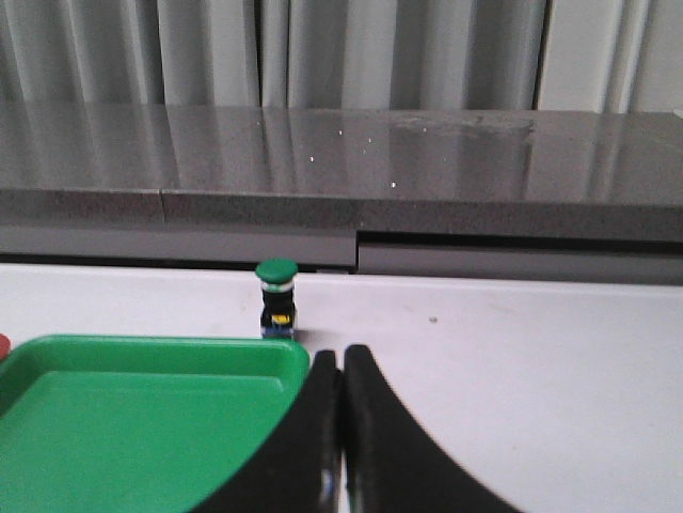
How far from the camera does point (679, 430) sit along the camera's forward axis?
1.287ft

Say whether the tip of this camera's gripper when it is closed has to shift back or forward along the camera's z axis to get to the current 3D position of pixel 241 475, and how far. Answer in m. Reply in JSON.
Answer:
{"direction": "back", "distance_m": 0.047}

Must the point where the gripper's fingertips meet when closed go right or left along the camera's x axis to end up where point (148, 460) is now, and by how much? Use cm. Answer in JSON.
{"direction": "left", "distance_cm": 13.3}

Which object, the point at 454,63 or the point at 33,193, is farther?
the point at 454,63

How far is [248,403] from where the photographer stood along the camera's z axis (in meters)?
0.418

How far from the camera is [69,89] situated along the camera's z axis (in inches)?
48.94

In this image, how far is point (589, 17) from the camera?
103.3 centimetres

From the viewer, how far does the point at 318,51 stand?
114.6 cm

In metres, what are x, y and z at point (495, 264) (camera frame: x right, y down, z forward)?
(0.184, 0.024, 0.613)

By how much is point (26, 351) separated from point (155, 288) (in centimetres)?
16.8

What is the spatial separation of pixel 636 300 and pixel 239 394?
1.400ft

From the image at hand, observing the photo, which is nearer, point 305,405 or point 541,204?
point 305,405

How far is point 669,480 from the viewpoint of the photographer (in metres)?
0.350

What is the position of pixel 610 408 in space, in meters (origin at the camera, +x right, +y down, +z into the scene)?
(0.213, 0.128, 0.414)

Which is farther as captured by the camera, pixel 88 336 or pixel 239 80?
pixel 239 80

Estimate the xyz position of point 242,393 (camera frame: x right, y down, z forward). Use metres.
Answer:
(-0.077, 0.122, 0.429)

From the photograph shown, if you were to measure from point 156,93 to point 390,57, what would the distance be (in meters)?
0.537

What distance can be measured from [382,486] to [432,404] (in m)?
0.372

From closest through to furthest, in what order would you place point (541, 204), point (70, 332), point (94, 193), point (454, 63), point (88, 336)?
1. point (88, 336)
2. point (70, 332)
3. point (541, 204)
4. point (94, 193)
5. point (454, 63)

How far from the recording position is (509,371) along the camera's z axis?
456 mm

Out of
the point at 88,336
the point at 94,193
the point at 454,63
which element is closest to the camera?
the point at 88,336

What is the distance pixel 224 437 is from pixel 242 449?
1.9 centimetres

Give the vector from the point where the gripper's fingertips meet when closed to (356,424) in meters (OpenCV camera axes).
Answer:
(0.000, -0.003, -0.033)

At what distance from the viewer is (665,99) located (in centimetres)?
108.2

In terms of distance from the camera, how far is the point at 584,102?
110.0 centimetres

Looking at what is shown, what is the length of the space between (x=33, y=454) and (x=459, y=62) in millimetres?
1016

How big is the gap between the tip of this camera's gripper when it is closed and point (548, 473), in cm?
30.2
